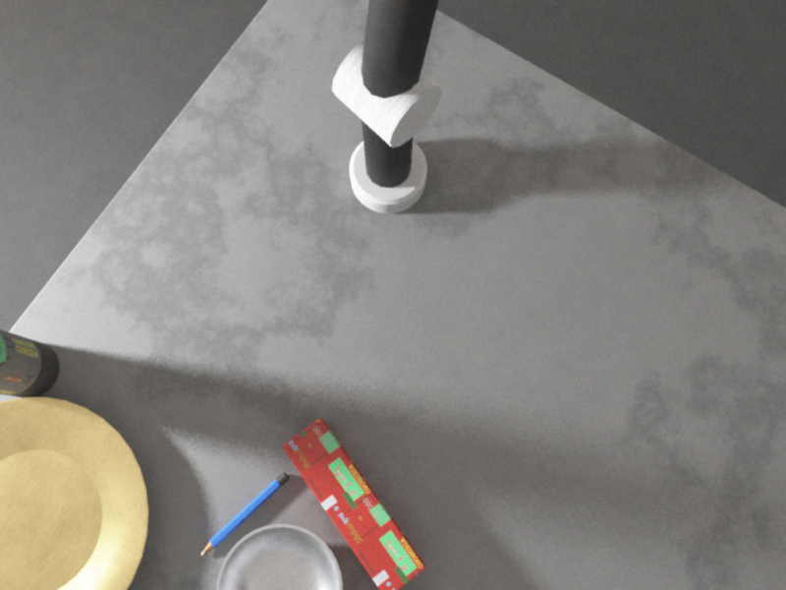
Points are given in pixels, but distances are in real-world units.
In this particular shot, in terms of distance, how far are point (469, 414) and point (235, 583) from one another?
286 millimetres

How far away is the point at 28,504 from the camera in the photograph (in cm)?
70.7

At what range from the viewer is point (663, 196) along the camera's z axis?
2.578 ft

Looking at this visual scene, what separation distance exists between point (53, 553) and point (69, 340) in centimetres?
21.5

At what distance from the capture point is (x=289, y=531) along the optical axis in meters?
0.686

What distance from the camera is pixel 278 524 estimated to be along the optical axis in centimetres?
67.9

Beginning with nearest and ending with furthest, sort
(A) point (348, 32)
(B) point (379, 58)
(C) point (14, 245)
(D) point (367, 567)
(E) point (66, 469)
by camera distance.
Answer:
(B) point (379, 58) → (D) point (367, 567) → (E) point (66, 469) → (A) point (348, 32) → (C) point (14, 245)

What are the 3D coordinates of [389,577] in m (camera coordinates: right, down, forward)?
(-0.003, 0.268, 0.661)

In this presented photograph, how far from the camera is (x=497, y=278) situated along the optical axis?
76.4cm

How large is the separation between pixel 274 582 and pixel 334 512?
0.097m

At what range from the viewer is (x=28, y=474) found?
0.714 m

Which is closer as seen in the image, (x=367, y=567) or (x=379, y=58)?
(x=379, y=58)

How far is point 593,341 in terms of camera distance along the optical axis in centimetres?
74.9

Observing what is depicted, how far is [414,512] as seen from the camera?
0.709 meters

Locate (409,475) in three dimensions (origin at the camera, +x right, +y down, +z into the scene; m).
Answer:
(0.017, 0.186, 0.717)

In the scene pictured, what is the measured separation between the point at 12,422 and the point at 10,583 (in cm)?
15.7

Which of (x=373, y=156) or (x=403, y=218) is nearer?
(x=373, y=156)

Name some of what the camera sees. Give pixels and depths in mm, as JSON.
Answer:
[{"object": "pencil", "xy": [247, 512], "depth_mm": 701}]
